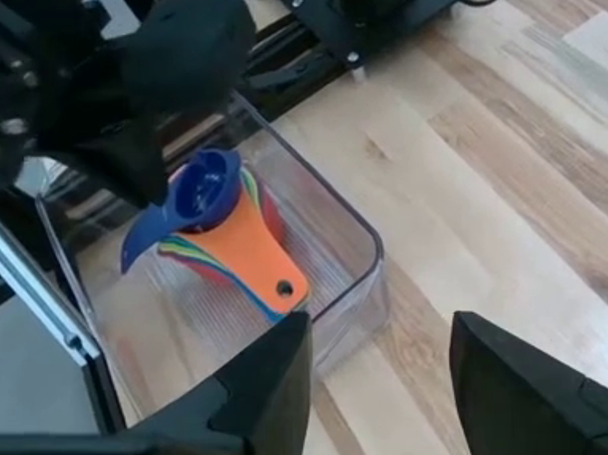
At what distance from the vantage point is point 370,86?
464 millimetres

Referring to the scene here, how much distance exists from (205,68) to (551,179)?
0.269 metres

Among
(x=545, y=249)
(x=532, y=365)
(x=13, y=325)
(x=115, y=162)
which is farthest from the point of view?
(x=13, y=325)

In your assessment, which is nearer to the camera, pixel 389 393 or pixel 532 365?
pixel 532 365

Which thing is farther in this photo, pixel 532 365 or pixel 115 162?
pixel 115 162

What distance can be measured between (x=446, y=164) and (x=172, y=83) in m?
0.250

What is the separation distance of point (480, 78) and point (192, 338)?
315 mm

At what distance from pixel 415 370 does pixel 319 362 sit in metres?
0.065

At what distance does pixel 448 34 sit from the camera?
0.462m

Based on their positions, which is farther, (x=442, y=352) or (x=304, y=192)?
(x=304, y=192)

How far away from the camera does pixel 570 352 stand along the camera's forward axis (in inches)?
11.91

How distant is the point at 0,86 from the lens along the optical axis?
0.641 ft

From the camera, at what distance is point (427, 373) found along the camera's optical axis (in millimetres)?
327

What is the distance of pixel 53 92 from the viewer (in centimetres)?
21.8

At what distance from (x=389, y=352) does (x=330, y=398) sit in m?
0.050

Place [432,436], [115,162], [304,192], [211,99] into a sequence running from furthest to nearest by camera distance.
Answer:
[304,192], [432,436], [115,162], [211,99]

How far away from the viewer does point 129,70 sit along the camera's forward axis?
219mm

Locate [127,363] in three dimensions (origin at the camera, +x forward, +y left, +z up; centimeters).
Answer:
(41.0, 13.8, -10.8)

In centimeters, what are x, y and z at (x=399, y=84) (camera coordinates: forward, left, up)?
(45.3, -8.4, 12.5)

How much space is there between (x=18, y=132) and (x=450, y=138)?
0.309 m

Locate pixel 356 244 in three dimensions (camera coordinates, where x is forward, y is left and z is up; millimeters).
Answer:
(391, -41, -14)

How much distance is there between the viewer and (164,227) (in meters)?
0.359

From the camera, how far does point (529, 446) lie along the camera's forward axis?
6.8cm
